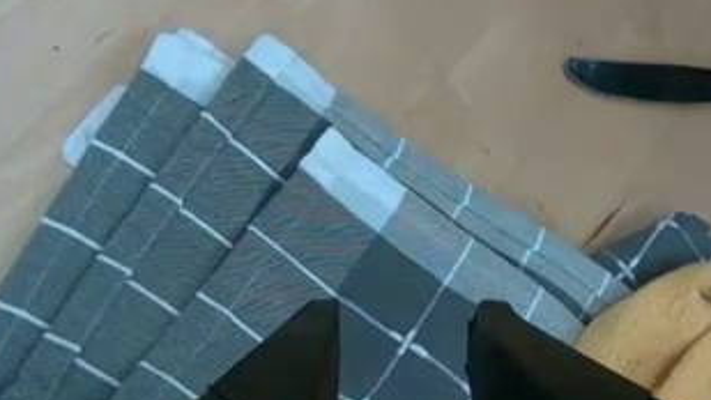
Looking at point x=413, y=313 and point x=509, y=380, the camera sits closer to point x=509, y=380.
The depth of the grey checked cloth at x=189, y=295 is 262 millimeters.
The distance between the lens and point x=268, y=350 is 86 millimeters.
